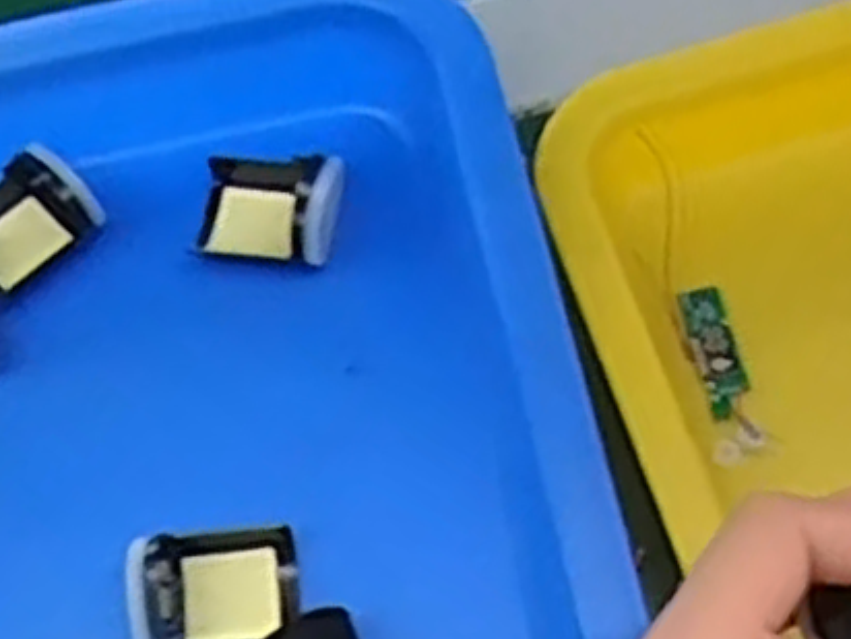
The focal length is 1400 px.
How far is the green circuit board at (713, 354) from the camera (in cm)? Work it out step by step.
Edges: (693, 289), (734, 418)
True size ≈ 3.9 cm
Size in pixels = sqrt((734 - 693)^2 + (418 - 289)^2) = 135 px
Depth = focal length * true size / size in pixels = 1400 * 3.9 / 135 = 40.4 cm
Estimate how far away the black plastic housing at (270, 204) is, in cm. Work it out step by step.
Edges: (205, 211), (339, 211)
True size ≈ 4.0 cm
Size in pixels = 339 - 205 = 134 px
Depth = focal length * true size / size in pixels = 1400 * 4.0 / 134 = 41.8 cm
